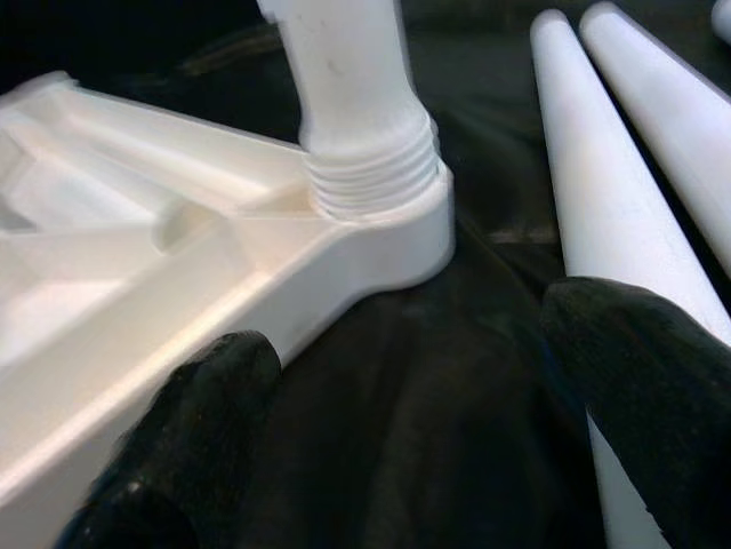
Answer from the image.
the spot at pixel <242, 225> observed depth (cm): 16.9
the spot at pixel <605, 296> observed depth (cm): 8.2
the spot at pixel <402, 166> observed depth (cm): 14.8
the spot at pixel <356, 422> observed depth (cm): 12.4
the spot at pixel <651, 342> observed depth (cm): 6.9
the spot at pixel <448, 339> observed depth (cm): 14.4
